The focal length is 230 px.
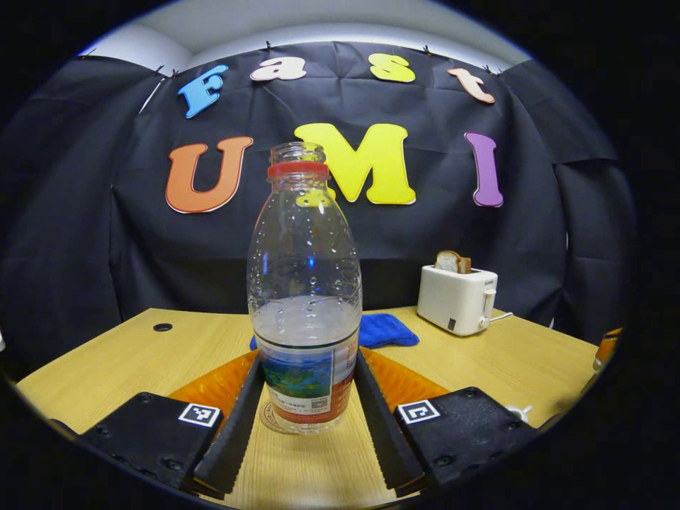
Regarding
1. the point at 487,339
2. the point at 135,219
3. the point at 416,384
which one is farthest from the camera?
the point at 135,219

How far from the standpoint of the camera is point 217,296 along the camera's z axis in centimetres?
55.9

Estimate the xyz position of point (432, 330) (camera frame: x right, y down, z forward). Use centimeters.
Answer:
(21.6, 19.2, 46.2)

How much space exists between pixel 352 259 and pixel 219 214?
1.854 feet

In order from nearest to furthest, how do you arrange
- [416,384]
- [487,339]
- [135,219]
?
[416,384]
[487,339]
[135,219]

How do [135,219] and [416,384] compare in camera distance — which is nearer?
[416,384]

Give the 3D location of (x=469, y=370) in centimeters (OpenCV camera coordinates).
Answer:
(22.5, 21.3, 28.5)

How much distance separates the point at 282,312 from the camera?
91 millimetres

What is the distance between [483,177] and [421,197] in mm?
262

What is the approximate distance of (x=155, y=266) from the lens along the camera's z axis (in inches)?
20.60

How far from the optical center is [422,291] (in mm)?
546

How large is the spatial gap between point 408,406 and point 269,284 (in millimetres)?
83

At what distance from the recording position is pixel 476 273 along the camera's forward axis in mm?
417

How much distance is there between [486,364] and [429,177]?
0.54 m

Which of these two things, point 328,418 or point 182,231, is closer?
point 328,418

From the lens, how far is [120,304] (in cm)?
48.2

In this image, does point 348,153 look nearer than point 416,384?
No

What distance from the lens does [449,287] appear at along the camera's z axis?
447mm

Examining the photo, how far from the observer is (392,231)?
0.57m

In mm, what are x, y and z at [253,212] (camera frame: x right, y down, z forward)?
(-225, -131, 557)

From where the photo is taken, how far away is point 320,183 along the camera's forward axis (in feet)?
0.34

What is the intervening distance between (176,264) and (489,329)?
856 mm

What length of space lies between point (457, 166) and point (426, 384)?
2.288ft
